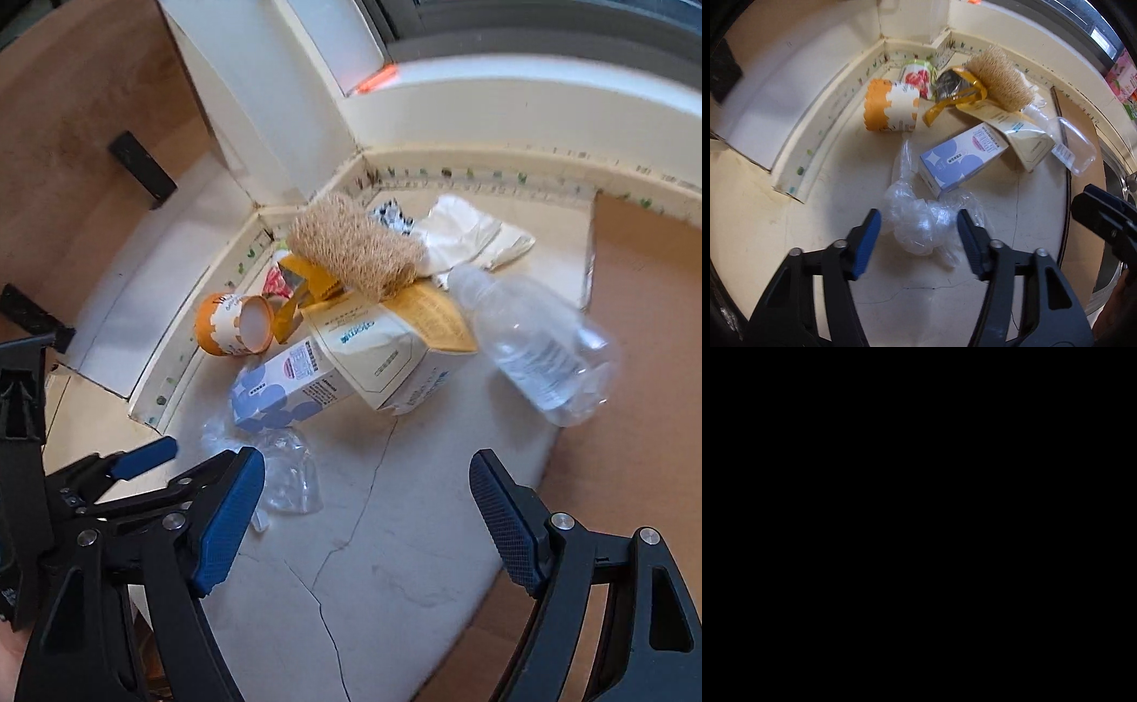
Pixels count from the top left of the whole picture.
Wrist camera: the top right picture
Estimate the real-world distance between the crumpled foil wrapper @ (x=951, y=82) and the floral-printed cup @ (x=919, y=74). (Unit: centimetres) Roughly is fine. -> 5 cm
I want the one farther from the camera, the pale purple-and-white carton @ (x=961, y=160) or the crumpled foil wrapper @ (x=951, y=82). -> the crumpled foil wrapper
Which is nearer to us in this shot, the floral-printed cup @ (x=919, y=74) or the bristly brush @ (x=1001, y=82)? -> the bristly brush
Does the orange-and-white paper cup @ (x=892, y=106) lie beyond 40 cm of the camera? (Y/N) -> N
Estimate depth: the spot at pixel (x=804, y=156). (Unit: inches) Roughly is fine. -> 7 in
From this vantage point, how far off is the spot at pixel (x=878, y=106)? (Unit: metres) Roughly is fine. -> 0.16 m
